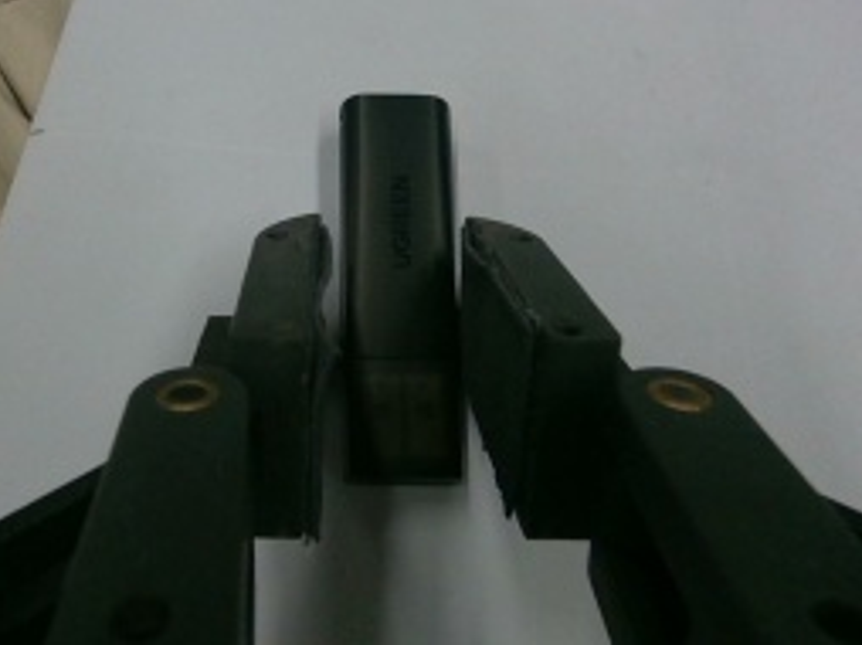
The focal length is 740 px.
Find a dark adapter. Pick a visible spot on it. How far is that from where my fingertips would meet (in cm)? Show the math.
Where the fingertips would meet: at (389, 279), depth ≈ 11.2 cm
Dark adapter: at (398, 286), depth ≈ 9.4 cm
Ahead = object depth - fingertip depth = 9.4 - 11.2 = -1.8 cm
Right of the fingertips ≈ 0.0 cm
Down from the fingertips ≈ 0.0 cm
Straight-line distance = sqrt(ahead^2 + right^2 + down^2) = sqrt((-1.8)^2 + 0.0^2 + 0.0^2) = 1.8 cm
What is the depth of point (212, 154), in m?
0.130
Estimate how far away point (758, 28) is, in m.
0.146
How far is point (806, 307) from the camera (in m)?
0.118
